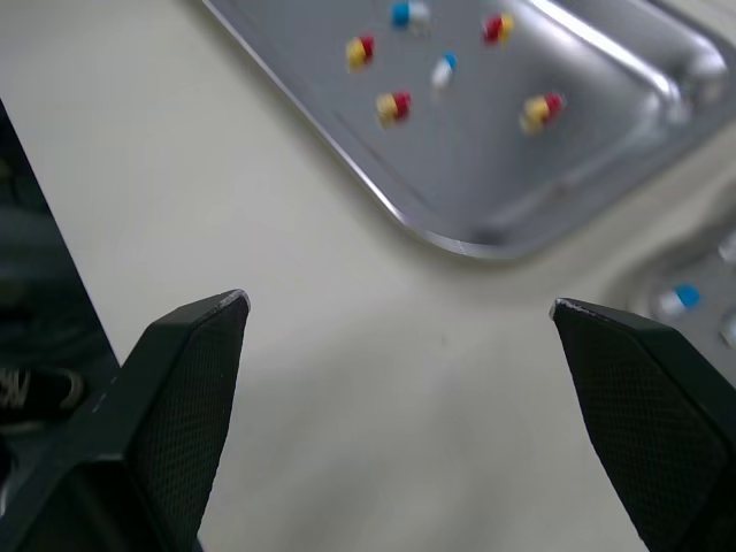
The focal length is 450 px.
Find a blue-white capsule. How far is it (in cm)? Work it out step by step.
Pixel: (443, 71)
Edge pixels: (435, 89), (452, 54)
Apparent size = √((452 − 435)² + (89 − 54)²) = 39 px
Real size ≈ 2.1 cm
Distance = focal length × real size ÷ apparent size = 450 × 2.1 ÷ 39 = 24.2 cm
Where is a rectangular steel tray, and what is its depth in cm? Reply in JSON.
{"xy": [489, 190], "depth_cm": 20.1}
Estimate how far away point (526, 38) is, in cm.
25.6
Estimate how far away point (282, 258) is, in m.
0.184
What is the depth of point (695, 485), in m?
0.060
